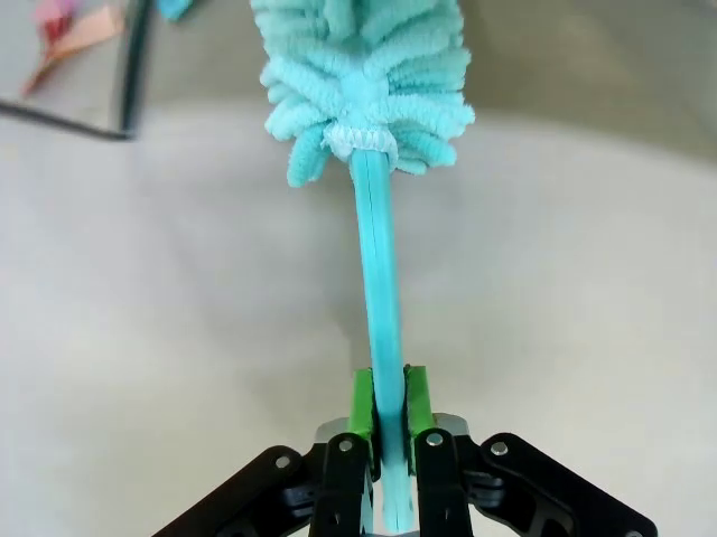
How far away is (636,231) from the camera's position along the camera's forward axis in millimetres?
187

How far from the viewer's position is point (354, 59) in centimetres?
12.0

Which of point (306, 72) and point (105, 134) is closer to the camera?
point (306, 72)

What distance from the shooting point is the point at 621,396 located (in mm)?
201

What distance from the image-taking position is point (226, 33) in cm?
16.4

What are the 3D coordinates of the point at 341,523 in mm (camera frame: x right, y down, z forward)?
(-5, 54, 78)

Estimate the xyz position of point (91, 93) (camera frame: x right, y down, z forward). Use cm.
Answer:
(-14.1, -9.4, 16.3)

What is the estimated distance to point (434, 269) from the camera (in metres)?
0.185

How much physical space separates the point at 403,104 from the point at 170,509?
9.85 inches

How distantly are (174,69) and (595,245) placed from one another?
0.750 ft

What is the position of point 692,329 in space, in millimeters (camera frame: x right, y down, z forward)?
(212, 35, 198)

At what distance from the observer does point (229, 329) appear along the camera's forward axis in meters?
0.185

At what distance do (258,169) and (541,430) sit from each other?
0.200m

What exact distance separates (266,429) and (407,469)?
9.5 centimetres

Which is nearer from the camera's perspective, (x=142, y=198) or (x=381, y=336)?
(x=381, y=336)

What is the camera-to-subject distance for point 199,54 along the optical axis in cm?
16.5

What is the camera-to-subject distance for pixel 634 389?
20.1 cm

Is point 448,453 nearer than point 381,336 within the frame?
Yes

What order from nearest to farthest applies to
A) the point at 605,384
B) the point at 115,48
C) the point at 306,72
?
the point at 306,72, the point at 115,48, the point at 605,384

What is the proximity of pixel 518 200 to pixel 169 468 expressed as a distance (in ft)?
0.770

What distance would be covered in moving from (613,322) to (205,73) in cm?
24.6

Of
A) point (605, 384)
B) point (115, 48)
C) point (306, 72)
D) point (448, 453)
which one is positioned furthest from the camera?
point (605, 384)

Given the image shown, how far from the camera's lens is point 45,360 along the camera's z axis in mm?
183
